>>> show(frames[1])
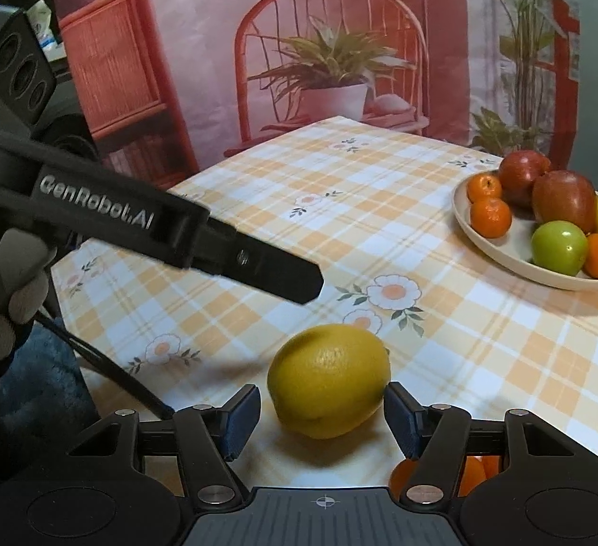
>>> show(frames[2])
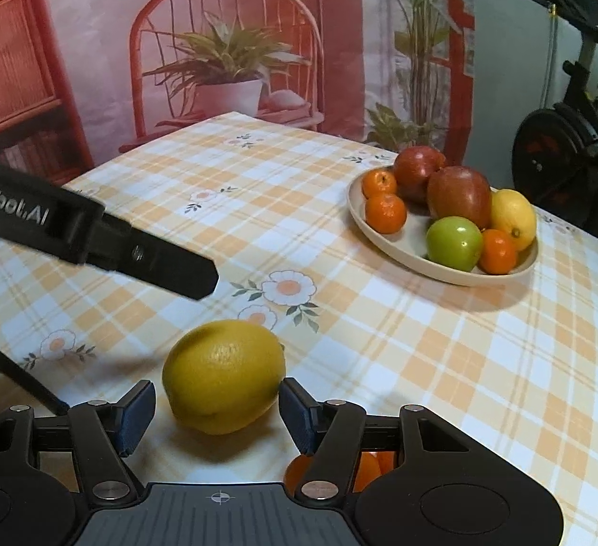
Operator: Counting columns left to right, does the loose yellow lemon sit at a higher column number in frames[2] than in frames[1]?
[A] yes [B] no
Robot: B
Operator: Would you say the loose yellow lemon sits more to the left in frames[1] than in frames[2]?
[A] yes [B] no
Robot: B
